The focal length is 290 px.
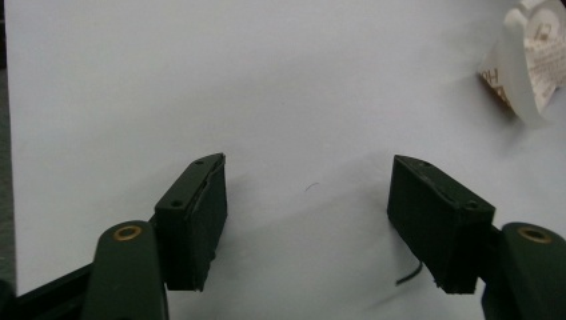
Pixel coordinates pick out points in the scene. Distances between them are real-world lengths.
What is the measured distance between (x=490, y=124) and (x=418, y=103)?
3.0 centimetres

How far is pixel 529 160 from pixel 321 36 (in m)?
0.10

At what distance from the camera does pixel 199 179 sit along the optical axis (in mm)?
78

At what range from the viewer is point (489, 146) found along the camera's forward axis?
117 mm

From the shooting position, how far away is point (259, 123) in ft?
0.40

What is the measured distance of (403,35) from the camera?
5.50 inches

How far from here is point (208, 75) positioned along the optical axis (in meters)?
0.13

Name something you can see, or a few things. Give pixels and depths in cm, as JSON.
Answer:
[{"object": "bench", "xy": [267, 86], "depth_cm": 13.0}, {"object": "sachet", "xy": [527, 63], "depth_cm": 10.8}]

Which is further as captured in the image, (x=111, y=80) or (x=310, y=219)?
(x=111, y=80)

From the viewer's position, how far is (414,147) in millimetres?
117

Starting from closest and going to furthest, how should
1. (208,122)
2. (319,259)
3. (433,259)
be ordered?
1. (433,259)
2. (319,259)
3. (208,122)

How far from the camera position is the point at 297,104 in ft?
0.41

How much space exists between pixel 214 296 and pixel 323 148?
0.221 feet

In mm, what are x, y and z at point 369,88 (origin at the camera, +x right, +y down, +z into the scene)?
(38, -32, 128)

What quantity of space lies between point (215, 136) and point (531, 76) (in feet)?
0.42

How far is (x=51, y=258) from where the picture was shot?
0.337ft

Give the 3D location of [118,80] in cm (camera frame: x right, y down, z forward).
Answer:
(-7.6, -3.7, 13.2)

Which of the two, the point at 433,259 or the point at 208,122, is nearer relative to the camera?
the point at 433,259
